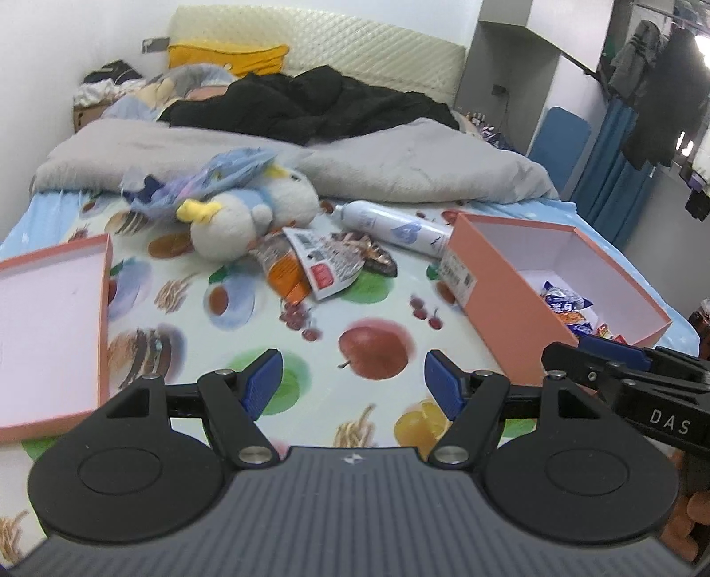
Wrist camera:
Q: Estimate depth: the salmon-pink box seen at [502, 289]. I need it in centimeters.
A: about 40.0 cm
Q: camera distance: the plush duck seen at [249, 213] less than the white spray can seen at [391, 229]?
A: yes
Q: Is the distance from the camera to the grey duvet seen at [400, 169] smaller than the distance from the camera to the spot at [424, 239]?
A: no
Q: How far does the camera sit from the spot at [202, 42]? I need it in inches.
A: about 51.1 in
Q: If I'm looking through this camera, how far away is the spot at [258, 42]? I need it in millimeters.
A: about 1421 mm
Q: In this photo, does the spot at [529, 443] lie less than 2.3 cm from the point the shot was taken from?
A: no
